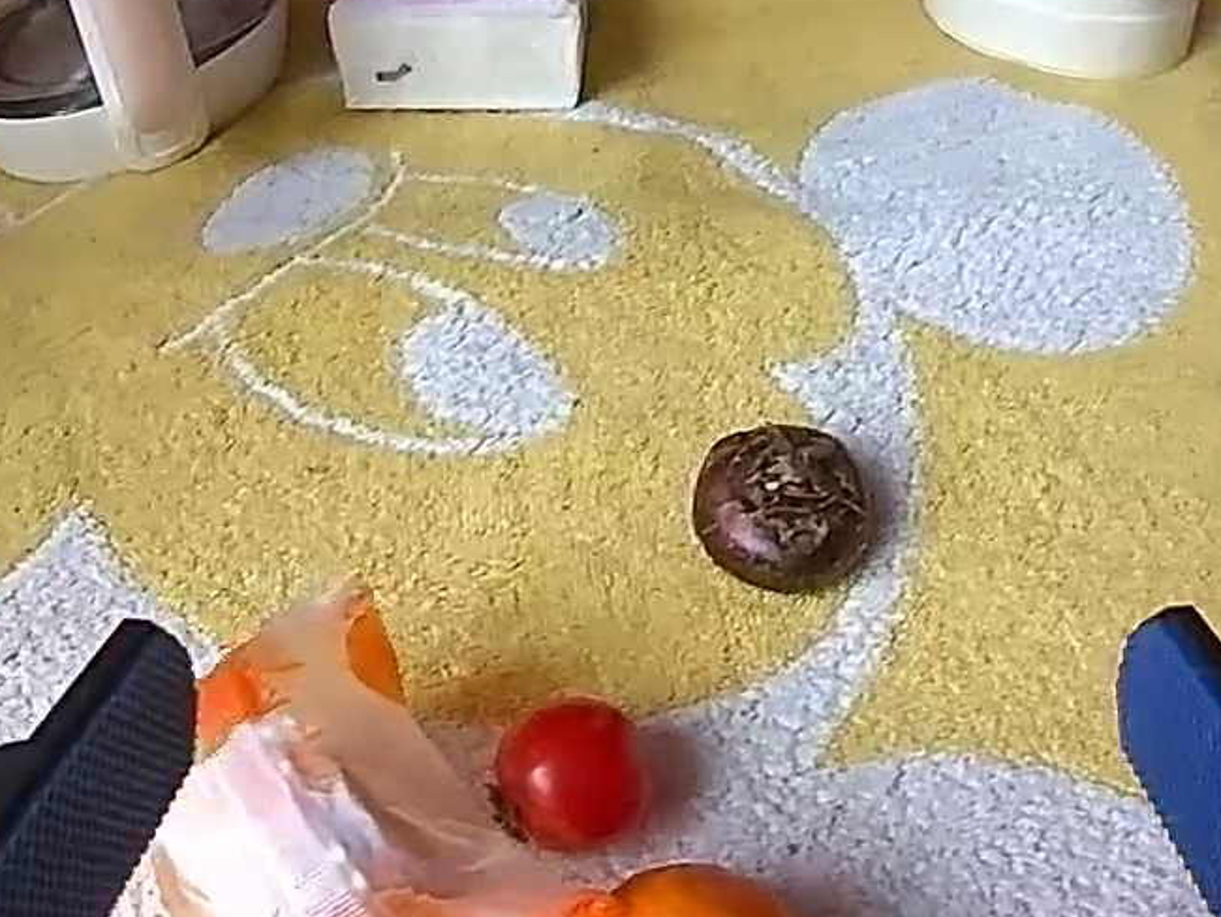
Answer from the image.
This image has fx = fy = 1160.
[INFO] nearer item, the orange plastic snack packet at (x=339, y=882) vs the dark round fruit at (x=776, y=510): the orange plastic snack packet
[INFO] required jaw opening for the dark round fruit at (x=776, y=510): 4.0 centimeters
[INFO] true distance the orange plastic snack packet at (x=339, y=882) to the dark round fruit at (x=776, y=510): 12.6 centimeters
